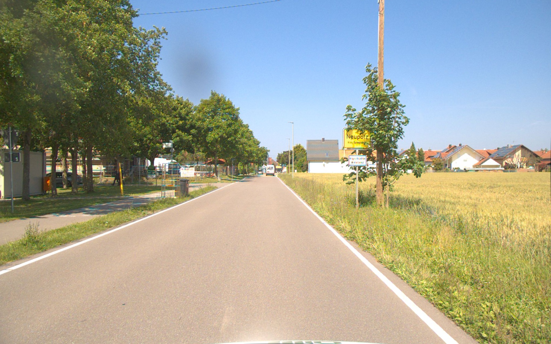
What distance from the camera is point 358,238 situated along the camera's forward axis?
10.2 m

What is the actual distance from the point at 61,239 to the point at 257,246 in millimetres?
4080

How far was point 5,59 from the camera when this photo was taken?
15.4 m

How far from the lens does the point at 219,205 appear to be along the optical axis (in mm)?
19866

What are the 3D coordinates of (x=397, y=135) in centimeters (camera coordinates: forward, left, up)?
(1485, -377, 102)

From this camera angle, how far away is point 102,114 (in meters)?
30.7

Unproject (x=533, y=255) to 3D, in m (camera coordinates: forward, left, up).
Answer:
(6.14, -3.36, -1.09)

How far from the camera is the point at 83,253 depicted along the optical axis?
8.42 meters

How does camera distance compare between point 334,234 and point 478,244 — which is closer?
point 478,244

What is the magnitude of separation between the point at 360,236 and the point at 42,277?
20.4ft

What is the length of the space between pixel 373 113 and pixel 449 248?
26.3ft

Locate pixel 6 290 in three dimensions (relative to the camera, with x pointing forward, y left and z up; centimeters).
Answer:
(585, 346, -146)

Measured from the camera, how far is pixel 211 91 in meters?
59.0

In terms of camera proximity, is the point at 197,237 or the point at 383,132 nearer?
the point at 197,237

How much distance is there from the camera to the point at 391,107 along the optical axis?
14.7m

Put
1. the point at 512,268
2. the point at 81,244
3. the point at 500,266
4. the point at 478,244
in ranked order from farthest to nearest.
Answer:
the point at 81,244, the point at 478,244, the point at 500,266, the point at 512,268

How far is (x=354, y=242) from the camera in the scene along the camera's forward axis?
9.91 meters

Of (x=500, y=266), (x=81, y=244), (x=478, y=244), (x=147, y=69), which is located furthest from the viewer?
(x=147, y=69)

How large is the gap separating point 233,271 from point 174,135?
46.6 meters

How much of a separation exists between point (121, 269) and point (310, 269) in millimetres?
2935

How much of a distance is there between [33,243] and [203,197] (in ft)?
56.7

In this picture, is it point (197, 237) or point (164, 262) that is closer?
point (164, 262)

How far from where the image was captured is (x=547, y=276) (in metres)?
5.80
